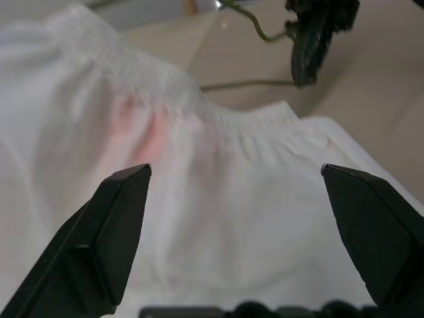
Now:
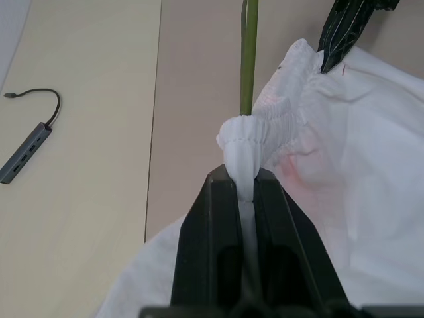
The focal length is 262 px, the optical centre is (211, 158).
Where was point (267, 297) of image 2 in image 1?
on the gripper
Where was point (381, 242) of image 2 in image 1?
out of view
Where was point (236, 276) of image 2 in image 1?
on the gripper
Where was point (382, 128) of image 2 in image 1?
hidden
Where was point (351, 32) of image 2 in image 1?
moved
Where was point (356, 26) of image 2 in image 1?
moved
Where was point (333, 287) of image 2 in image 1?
on the gripper
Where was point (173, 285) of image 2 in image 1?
on the gripper
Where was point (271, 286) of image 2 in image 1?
on the gripper
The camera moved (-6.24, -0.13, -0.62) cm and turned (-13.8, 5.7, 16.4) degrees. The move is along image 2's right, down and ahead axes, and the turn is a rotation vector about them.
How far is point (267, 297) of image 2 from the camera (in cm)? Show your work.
Match in image 1: it moves with the camera, so can't triangulate
Depth by eye ≈ 6.5 cm
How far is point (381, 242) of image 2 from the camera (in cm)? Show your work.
Match in image 1: out of view, so can't triangulate
Depth by eye ≈ 20.9 cm
